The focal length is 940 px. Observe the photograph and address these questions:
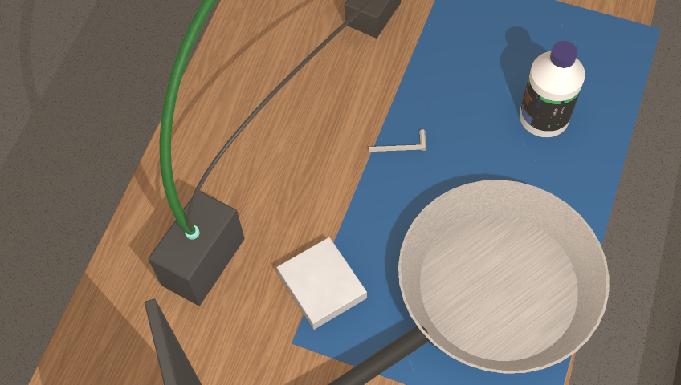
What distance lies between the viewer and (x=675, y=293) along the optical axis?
2107 mm

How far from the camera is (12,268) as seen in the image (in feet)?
7.136

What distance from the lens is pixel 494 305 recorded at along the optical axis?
109.6cm

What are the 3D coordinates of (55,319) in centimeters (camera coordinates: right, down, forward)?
(-64.5, 28.8, 211.3)

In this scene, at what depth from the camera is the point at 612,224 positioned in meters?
2.191

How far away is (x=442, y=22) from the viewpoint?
4.253ft

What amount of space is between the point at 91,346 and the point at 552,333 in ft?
1.754

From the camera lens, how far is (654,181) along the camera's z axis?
88.24 inches

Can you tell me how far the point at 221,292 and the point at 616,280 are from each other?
1.271 m

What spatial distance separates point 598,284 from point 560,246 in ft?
0.246

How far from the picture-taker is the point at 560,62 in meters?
1.093

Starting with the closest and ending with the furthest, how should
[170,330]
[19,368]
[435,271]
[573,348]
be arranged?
[170,330]
[573,348]
[435,271]
[19,368]

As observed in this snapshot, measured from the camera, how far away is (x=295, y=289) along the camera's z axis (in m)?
1.091

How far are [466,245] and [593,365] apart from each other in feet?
3.393

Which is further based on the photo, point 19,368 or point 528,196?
point 19,368

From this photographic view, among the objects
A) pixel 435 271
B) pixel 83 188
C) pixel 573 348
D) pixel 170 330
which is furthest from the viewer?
pixel 83 188

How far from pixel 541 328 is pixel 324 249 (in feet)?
0.884

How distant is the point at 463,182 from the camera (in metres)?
1.177

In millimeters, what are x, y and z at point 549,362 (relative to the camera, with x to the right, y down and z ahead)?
(228, 186, 1021)

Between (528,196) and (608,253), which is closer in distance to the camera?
(528,196)

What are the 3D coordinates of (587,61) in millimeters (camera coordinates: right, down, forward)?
(333, -177, 1260)

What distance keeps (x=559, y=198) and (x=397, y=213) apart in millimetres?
196

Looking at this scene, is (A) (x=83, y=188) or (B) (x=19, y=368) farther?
(A) (x=83, y=188)
